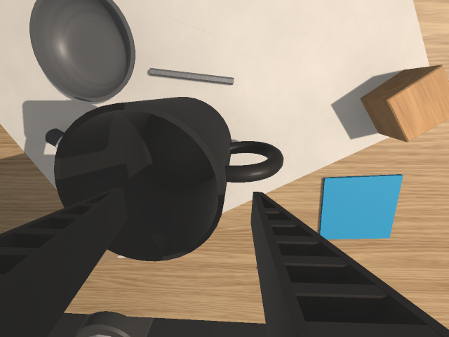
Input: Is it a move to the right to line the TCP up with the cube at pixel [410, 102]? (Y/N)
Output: Y.
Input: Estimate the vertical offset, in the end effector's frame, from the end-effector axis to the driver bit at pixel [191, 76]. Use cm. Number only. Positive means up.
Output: 6.4
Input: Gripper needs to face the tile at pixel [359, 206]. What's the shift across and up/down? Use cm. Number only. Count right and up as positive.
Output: 15.1, -5.6
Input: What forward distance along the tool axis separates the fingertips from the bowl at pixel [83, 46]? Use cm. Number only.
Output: 11.0
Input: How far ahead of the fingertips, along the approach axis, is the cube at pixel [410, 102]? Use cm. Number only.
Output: 6.3
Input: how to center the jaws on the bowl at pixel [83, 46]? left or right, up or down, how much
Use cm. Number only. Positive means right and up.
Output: -10.2, 8.7
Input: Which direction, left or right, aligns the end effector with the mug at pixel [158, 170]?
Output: left
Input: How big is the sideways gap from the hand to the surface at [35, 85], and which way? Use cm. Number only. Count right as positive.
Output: -15.7
